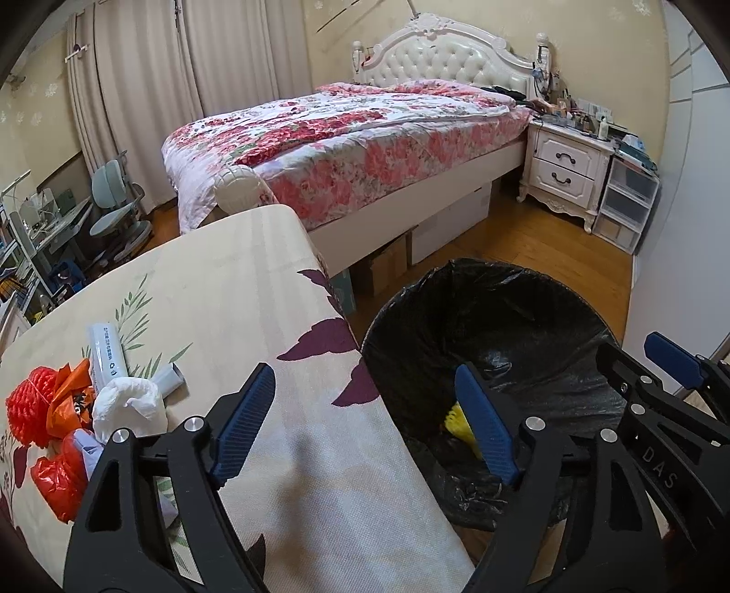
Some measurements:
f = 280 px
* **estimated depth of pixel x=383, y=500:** 10 cm.
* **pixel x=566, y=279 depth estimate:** 103 cm.
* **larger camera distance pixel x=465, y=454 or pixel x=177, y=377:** Pixel x=465, y=454.
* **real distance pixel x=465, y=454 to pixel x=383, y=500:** 16 cm.
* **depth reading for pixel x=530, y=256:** 117 cm.
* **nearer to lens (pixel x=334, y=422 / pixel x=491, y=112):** Pixel x=334, y=422.
